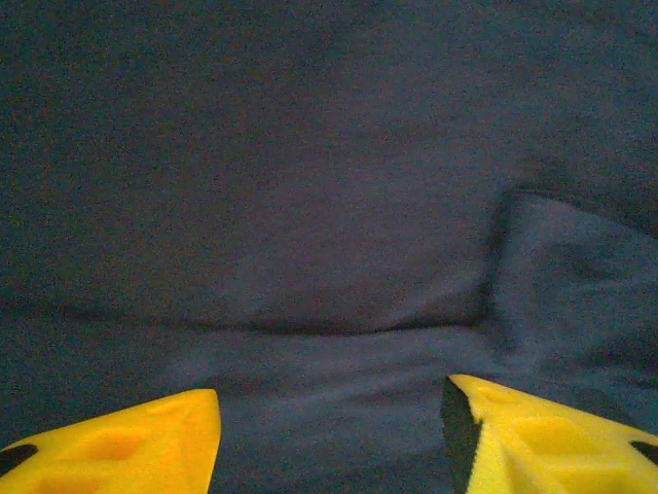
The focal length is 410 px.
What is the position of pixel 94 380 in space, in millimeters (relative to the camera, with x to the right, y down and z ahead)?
(-98, 56, 170)

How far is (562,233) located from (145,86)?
24.7cm

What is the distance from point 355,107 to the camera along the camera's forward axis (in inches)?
7.54

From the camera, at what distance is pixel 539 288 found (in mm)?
254

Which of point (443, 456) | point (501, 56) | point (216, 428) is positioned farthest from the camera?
point (443, 456)

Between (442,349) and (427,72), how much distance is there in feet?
0.49

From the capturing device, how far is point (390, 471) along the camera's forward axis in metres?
0.24

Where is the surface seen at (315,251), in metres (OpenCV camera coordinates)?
(-0.004, 0.002, 0.197)

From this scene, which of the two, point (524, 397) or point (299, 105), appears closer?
point (524, 397)

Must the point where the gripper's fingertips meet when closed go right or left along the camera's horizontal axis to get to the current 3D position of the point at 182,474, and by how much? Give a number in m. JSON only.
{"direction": "left", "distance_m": 0.027}

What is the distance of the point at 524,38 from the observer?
8.61 inches

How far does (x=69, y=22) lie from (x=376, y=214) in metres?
0.15

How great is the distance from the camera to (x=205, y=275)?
180 millimetres

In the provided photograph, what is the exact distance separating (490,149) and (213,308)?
0.558ft

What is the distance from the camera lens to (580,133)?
0.24 meters

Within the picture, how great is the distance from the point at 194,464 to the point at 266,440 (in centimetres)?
13.8

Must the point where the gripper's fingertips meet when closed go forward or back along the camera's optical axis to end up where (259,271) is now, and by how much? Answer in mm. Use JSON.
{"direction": "forward", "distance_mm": 95}

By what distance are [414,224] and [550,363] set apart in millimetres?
150

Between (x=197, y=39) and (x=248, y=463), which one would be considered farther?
(x=248, y=463)

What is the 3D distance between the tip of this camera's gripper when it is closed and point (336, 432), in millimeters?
141

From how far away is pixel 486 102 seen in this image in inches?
8.57

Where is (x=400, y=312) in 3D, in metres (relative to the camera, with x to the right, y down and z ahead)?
(0.042, 0.035, 0.220)

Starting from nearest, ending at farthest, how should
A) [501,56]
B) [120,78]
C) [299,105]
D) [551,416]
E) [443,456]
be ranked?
[551,416] < [120,78] < [299,105] < [501,56] < [443,456]

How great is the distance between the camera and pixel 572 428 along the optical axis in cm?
6.7

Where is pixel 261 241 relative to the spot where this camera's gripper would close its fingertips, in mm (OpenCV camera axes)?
(-30, -38, 93)

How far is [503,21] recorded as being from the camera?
8.35 inches

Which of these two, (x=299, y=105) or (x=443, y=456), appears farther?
(x=443, y=456)
